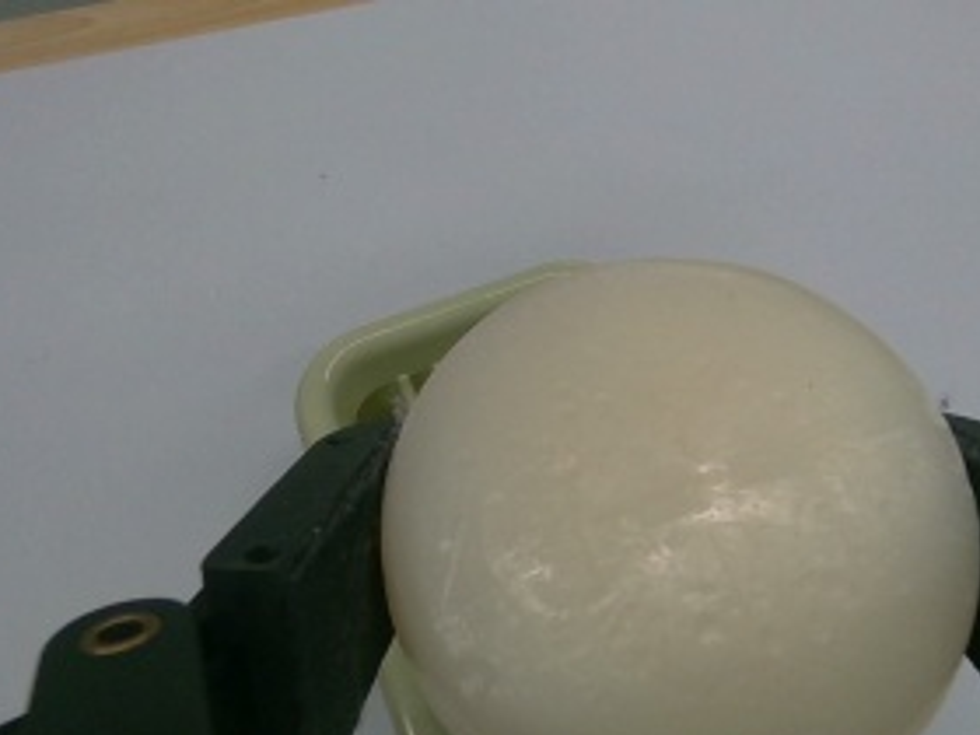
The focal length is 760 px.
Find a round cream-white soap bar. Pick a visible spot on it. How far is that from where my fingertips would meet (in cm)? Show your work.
Where the fingertips would meet: at (649, 470), depth ≈ 11.4 cm
Round cream-white soap bar: at (684, 544), depth ≈ 7.1 cm
Ahead = object depth - fingertip depth = 7.1 - 11.4 = -4.3 cm
Right of the fingertips ≈ 0.0 cm
Down from the fingertips ≈ 0.4 cm
Total distance = √(ahead² + right² + down²) = √((-4.3)² + 0.0² + 0.4²) = 4.3 cm
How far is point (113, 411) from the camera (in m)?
0.200
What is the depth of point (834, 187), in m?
0.246
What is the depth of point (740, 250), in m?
0.232
